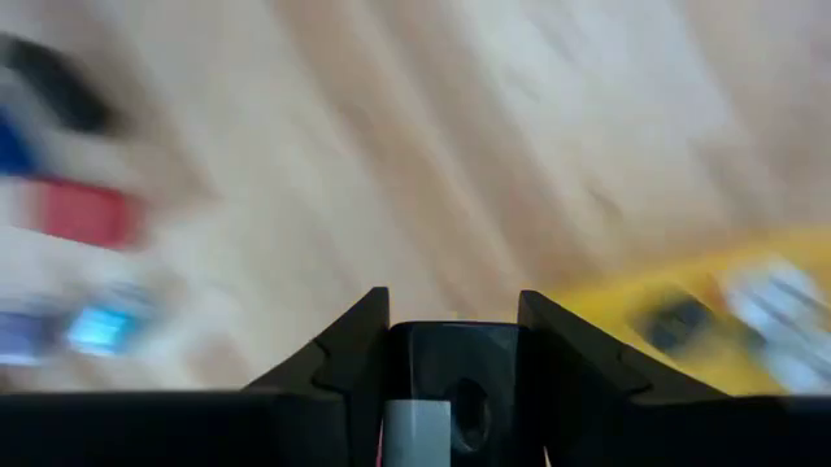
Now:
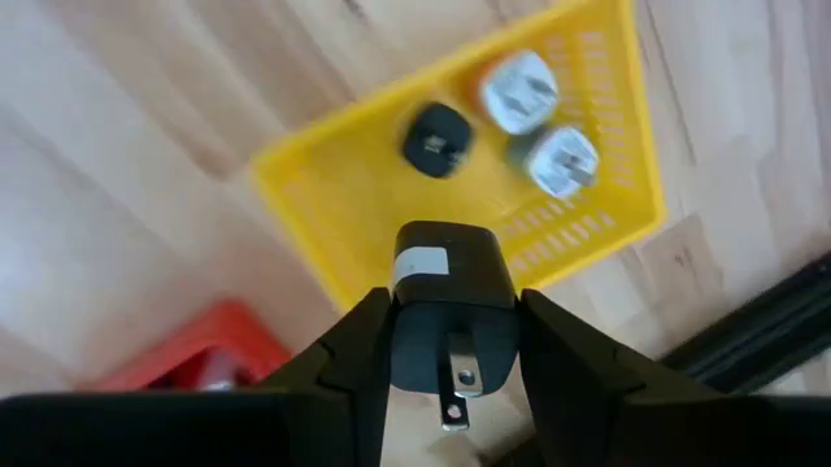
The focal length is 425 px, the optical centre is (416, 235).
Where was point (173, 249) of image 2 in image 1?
hidden
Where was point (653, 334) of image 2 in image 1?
out of view
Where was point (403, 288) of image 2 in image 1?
on the gripper
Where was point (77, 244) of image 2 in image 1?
hidden
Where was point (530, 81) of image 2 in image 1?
[776, 281]
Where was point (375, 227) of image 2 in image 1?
hidden
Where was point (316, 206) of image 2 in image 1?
hidden
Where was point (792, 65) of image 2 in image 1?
out of view
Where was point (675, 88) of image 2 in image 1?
out of view
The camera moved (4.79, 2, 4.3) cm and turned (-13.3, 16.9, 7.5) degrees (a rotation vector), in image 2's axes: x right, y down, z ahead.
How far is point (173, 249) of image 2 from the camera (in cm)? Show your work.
Same point in image 1: hidden, so can't triangulate
Depth ≈ 21.7 cm
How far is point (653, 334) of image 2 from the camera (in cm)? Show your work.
Same point in image 1: out of view, so can't triangulate
Depth ≈ 31.1 cm
